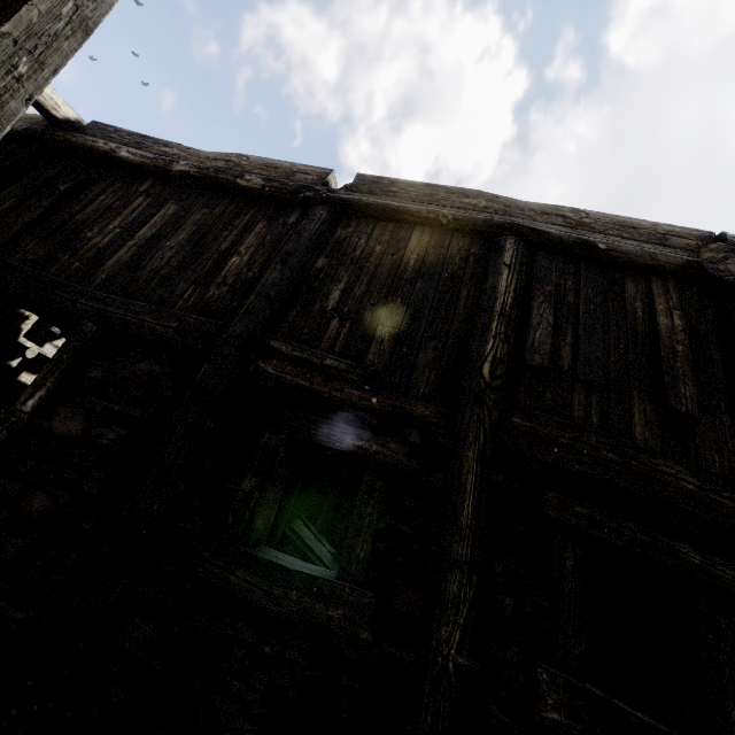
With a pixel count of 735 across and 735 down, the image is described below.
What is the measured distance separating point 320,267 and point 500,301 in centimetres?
200

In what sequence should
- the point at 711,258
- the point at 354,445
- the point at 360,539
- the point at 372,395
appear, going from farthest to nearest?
the point at 711,258
the point at 372,395
the point at 354,445
the point at 360,539

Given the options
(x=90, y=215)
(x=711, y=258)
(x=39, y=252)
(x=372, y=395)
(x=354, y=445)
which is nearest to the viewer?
(x=354, y=445)

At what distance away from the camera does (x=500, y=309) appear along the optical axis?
3.67m

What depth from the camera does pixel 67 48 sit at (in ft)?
7.24

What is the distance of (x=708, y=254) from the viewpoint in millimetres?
3828

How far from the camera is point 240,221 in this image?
4.77 metres

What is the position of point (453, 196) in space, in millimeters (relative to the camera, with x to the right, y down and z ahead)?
(1096, -2184, 4707)

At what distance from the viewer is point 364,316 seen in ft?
12.7

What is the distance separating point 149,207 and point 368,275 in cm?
330

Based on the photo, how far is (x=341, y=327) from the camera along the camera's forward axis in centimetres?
382

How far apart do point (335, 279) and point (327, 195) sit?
142cm

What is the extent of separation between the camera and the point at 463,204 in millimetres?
4625

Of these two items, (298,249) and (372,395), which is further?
(298,249)

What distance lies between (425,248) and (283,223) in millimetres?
1856

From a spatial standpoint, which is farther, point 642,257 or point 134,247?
point 134,247

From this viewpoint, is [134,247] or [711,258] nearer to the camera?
[711,258]

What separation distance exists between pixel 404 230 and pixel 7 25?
3477 mm

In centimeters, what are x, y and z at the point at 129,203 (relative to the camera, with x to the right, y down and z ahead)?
(-328, -225, 506)

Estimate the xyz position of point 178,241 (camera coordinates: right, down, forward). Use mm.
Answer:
(-2372, -1579, 4613)

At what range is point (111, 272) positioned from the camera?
14.4ft

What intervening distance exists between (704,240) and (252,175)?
18.2 ft

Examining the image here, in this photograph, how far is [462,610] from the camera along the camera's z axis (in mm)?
2486
